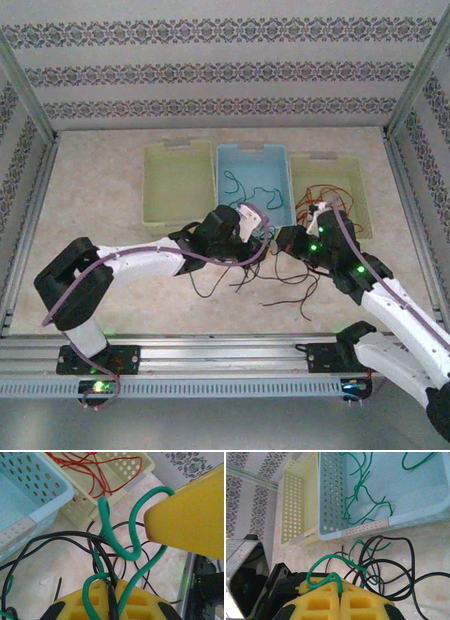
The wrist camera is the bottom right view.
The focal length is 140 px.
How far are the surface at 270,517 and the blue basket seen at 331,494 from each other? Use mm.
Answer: Roughly 629 millimeters.
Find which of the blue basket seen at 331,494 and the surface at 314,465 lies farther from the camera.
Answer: The surface at 314,465.
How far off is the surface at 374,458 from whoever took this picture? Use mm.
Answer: Roughly 292 millimeters.
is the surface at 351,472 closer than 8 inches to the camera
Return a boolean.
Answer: False
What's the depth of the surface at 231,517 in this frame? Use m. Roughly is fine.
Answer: Roughly 0.68 meters.
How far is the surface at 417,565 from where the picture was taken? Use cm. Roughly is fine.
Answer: Roughly 21 centimeters.
